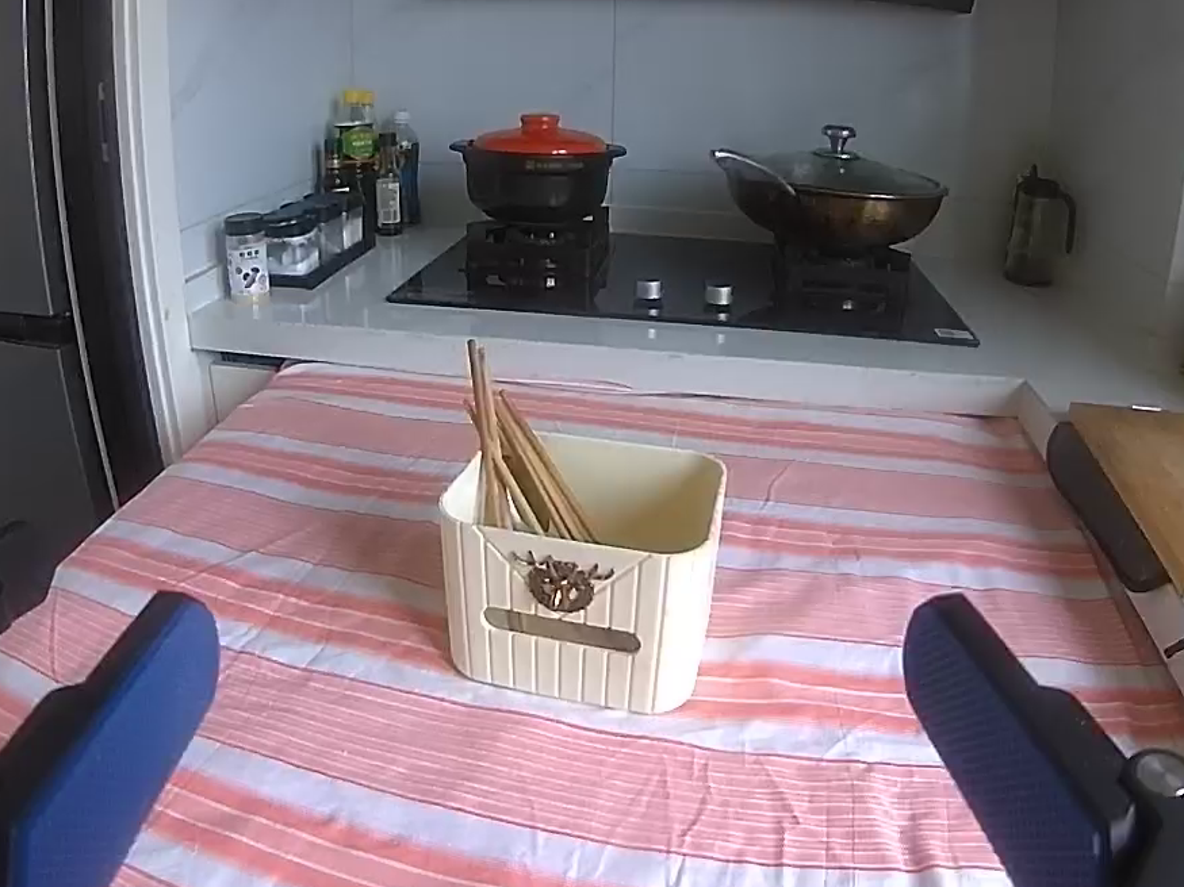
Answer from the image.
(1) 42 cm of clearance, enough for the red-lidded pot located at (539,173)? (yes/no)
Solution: yes
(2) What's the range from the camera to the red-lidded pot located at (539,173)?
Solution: 111.3 cm
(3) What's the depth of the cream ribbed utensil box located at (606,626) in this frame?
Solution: 46.1 cm
